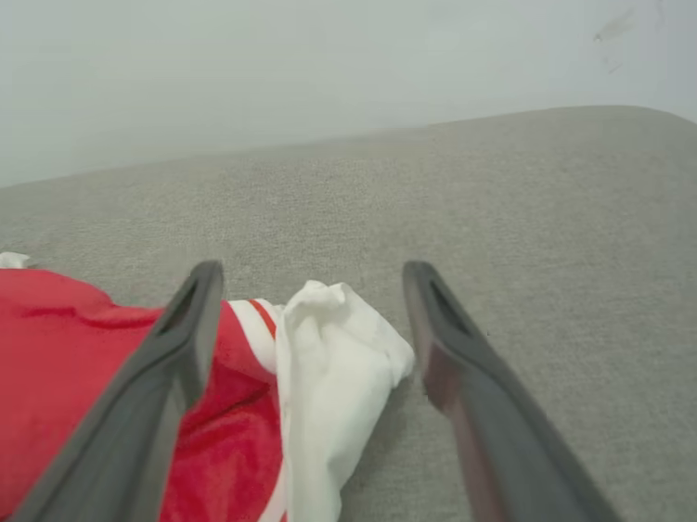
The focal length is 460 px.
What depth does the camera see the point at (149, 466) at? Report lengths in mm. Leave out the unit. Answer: 65
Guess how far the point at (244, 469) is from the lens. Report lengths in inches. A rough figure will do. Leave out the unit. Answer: 7
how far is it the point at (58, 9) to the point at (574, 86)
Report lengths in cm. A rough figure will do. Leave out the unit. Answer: 66
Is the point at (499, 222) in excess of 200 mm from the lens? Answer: yes
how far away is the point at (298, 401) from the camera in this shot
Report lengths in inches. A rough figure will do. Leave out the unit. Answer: 7
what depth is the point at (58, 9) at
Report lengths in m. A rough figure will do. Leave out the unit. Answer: 0.50
